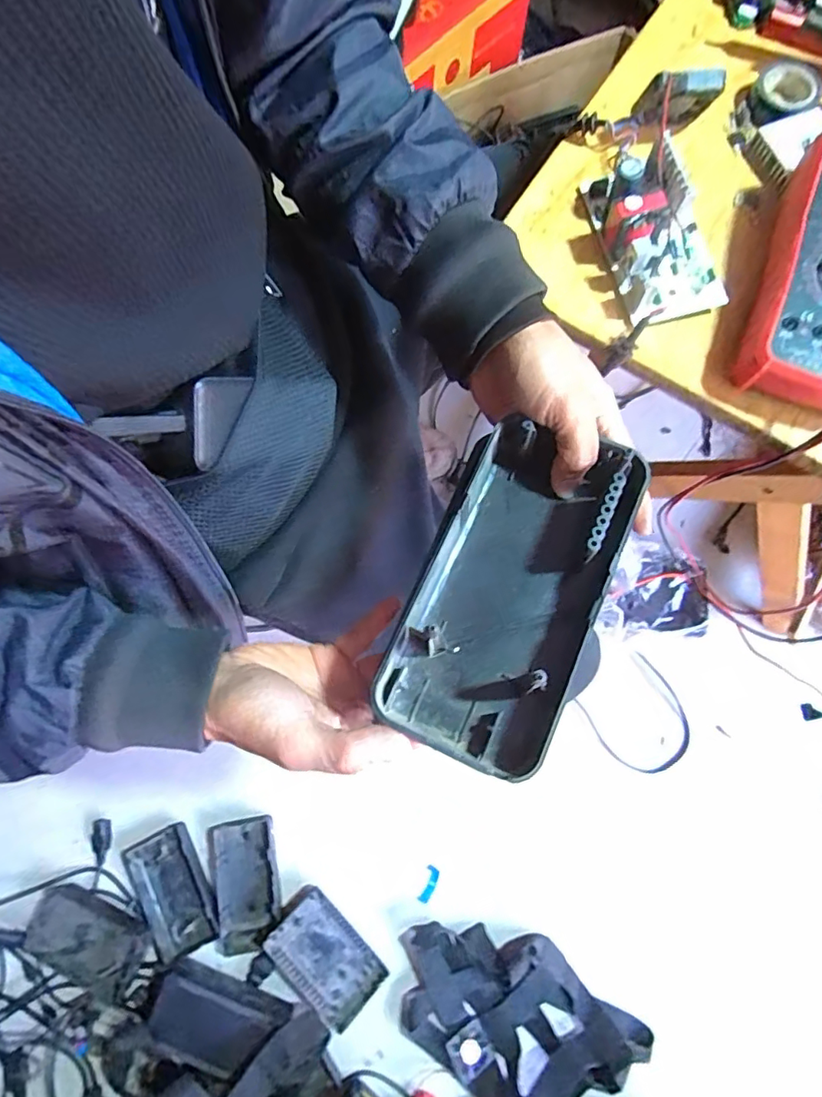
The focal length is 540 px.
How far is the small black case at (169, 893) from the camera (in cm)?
78.0
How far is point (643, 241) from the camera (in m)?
0.36
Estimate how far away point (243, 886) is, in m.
0.77
